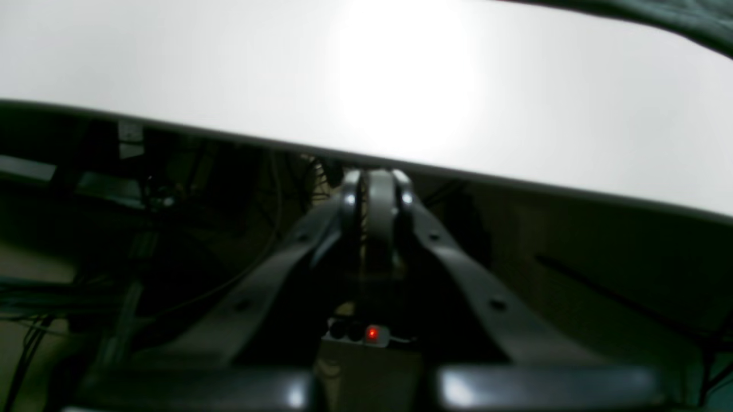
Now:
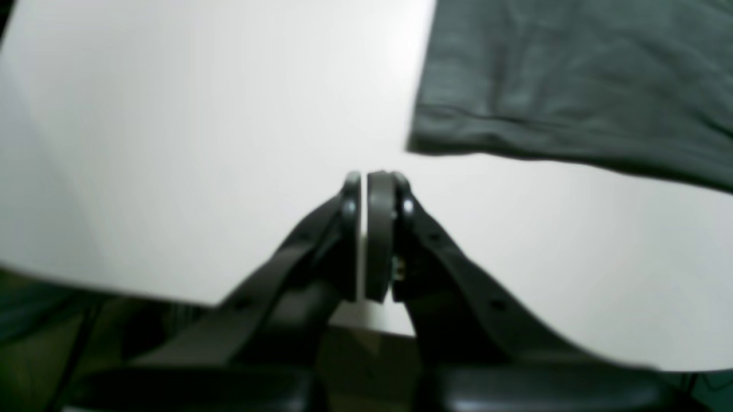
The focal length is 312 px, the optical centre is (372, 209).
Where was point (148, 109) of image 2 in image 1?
out of view
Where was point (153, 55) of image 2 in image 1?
out of view
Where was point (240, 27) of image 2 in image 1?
out of view
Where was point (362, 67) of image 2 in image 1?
out of view
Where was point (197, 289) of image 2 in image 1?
[18, 84]
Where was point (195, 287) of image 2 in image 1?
[17, 83]
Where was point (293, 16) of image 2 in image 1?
out of view
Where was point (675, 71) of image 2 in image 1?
out of view
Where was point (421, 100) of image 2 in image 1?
out of view
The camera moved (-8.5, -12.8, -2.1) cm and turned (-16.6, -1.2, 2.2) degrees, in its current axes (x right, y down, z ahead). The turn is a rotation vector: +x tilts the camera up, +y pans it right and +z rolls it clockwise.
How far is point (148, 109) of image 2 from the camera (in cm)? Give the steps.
In image 1: out of view, so can't triangulate
Depth ≈ 14.7 cm
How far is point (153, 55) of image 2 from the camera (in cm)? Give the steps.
In image 1: out of view, so can't triangulate
Depth ≈ 14.7 cm
